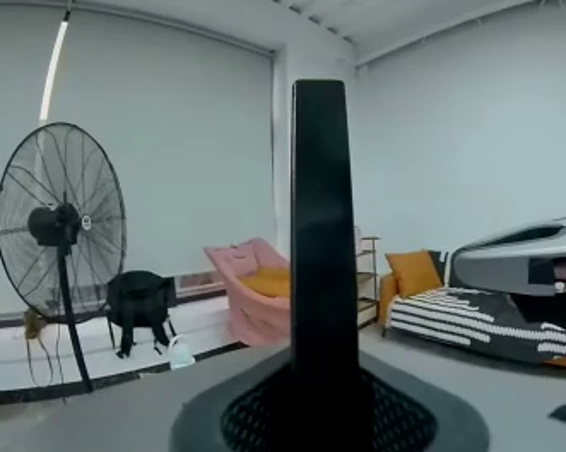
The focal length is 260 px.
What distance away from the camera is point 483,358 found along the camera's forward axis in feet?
4.008

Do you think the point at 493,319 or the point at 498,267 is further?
the point at 493,319

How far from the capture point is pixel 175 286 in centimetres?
188.6

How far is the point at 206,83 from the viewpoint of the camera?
188.6cm

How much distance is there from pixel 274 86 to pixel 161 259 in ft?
5.765

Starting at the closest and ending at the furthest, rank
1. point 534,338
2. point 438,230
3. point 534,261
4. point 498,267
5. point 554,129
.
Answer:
point 534,261, point 498,267, point 534,338, point 554,129, point 438,230

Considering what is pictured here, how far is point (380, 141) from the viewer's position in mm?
2481

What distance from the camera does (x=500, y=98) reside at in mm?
1516

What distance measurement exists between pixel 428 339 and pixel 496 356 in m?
0.521

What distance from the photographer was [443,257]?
1967 mm

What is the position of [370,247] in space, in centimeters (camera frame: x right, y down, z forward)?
(81.9, 21.0, 233.5)

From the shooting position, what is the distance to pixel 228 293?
4.975 ft

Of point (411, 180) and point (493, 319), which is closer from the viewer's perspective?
point (493, 319)

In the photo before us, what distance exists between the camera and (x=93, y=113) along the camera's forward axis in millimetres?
1459

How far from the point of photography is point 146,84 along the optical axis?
1.637 meters

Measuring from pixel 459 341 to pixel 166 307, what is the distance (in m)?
1.896

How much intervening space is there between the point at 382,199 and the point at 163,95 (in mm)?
2188

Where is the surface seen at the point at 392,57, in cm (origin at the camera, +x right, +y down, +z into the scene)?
(113.1, -181.7, 227.0)

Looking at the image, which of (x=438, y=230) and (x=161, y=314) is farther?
(x=438, y=230)

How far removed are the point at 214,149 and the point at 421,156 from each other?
184.8 centimetres

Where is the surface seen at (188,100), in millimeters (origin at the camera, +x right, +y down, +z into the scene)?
(-741, -948, 1823)

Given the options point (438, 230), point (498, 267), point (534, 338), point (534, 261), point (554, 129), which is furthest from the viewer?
point (438, 230)

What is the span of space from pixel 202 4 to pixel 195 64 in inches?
18.74
